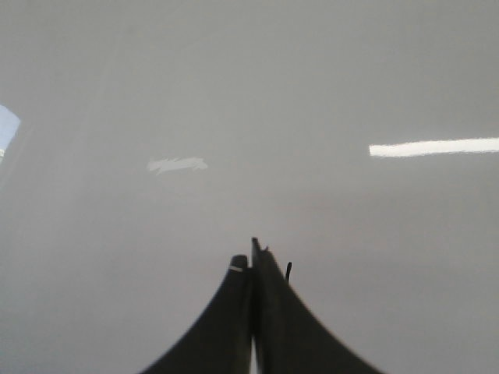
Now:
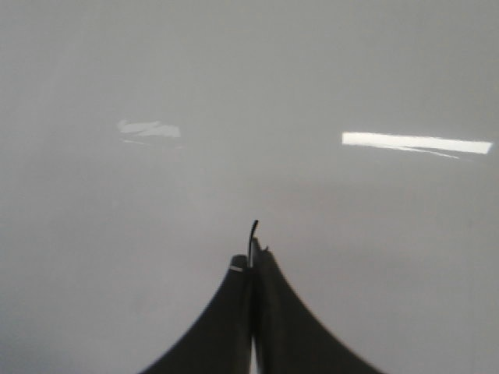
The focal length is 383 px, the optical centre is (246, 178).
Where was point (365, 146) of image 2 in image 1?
[389, 156]
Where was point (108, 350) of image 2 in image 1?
out of view
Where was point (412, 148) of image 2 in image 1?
[438, 153]
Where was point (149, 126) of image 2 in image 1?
[178, 160]
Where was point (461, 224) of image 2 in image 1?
out of view
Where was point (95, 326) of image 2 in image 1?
out of view
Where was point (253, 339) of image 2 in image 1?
on the gripper
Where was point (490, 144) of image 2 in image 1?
out of view
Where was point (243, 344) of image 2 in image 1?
on the gripper
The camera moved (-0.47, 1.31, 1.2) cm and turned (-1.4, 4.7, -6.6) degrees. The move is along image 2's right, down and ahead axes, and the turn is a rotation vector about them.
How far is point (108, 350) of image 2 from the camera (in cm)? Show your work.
Match in image 1: out of view, so can't triangulate
Estimated depth ≈ 42.4 cm
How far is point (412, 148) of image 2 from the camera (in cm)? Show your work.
Match in image 1: (438, 153)
Lens distortion: small
Corrected for the turn = (438, 153) rotated by (1.4, -4.7, 6.6) degrees = (402, 164)
Parallax in y = 164 − 148 = 16 px
Pixels from centre = 164 − 178 = -14 px
Depth = (focal length × move down − pixels from centre × move ahead) ÷ parallax = (383 × 1.31 − (-14) × 1.2) ÷ 16 = (501.73 − (-16.8)) ÷ 16 = 518.53 ÷ 16 = 32.4 cm
